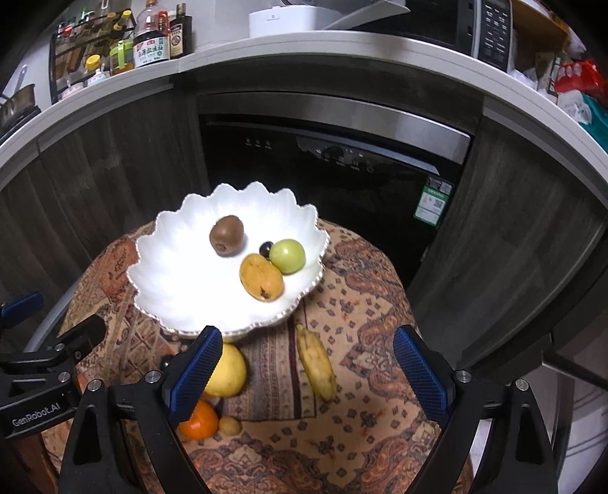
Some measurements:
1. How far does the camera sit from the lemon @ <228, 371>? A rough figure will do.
Roughly 20 cm.
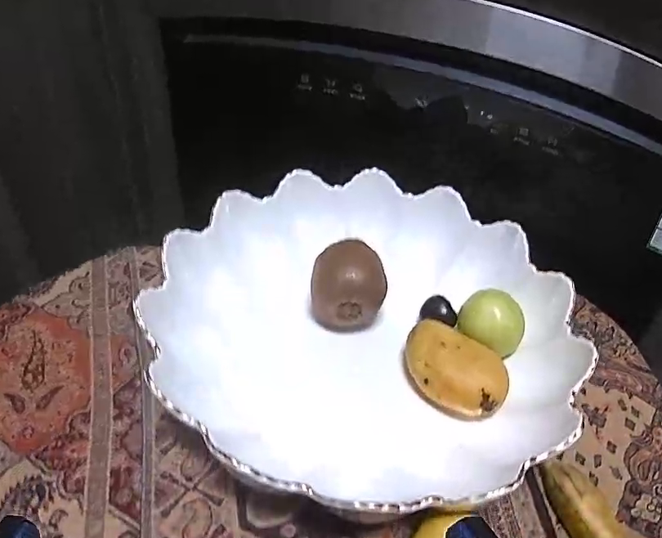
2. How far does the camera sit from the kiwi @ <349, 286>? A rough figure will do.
Roughly 33 cm.
